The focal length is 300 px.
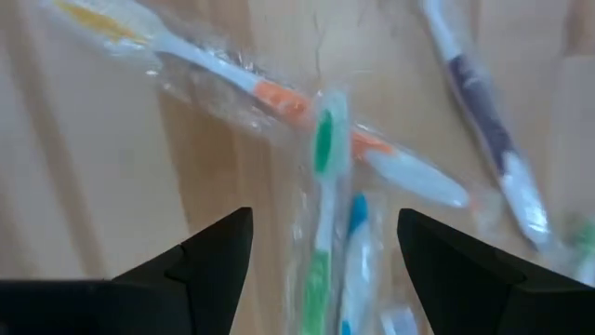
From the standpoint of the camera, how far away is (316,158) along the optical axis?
0.410 ft

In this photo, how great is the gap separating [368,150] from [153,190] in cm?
8.9

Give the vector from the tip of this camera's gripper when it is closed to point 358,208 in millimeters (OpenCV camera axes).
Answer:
(17, -1, 26)

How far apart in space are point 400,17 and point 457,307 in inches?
4.08

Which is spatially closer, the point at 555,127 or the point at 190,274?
the point at 190,274

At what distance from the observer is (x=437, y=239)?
81 millimetres

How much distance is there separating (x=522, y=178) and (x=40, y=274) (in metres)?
0.215

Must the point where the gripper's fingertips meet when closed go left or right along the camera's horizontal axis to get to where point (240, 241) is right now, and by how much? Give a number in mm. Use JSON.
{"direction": "left", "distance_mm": 27}

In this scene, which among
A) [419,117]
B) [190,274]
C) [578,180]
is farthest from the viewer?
[578,180]

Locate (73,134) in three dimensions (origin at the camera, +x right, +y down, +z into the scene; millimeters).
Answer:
(-81, -12, 108)

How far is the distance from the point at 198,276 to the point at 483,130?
135 mm

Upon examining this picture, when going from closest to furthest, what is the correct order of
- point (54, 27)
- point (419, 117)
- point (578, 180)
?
point (54, 27) < point (419, 117) < point (578, 180)

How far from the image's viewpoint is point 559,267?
169 mm

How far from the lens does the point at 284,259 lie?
136mm

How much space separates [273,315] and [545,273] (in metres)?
0.113

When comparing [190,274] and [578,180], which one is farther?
[578,180]

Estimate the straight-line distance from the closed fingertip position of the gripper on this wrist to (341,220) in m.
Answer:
0.029

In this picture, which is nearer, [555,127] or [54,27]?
[54,27]

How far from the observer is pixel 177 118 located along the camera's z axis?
0.113m

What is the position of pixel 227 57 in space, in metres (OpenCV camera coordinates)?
(-0.026, -0.041, 0.111)

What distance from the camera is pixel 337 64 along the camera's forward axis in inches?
4.68

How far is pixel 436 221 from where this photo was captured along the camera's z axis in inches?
3.65

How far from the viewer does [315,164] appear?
126 millimetres

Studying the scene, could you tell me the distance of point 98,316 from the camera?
0.119ft

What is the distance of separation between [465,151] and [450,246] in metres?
0.080

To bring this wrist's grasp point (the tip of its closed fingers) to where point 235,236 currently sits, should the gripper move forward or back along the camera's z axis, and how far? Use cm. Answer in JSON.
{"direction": "back", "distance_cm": 2.5}

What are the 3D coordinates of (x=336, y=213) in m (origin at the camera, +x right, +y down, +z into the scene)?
(0.017, 0.020, 0.135)
